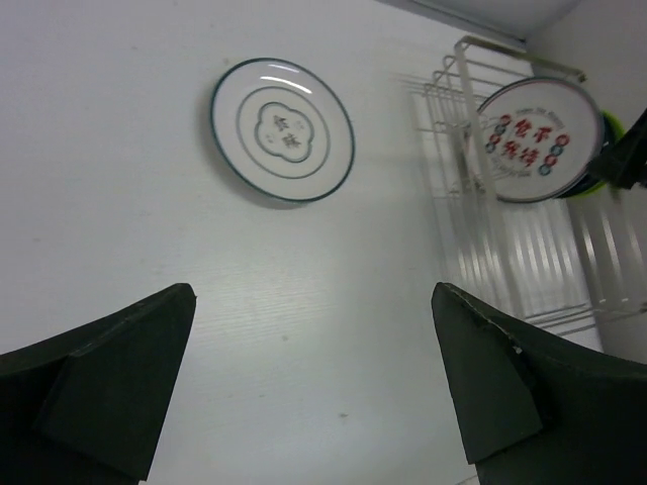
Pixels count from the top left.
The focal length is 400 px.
Prompt: Please say whether the white plate near (279, 121) is too wide for gripper fingers that open to 3 inches. Reply YES or NO.
Response: YES

Prompt: If the white plate near (279, 121) were picked up and set down at the rack near (531, 258), which way would it have moved across the image: left or right?
Response: Right

Prompt: Is the rack near (531, 258) located up or down from the white plate near (279, 121), as seen in the picture?
Response: Down

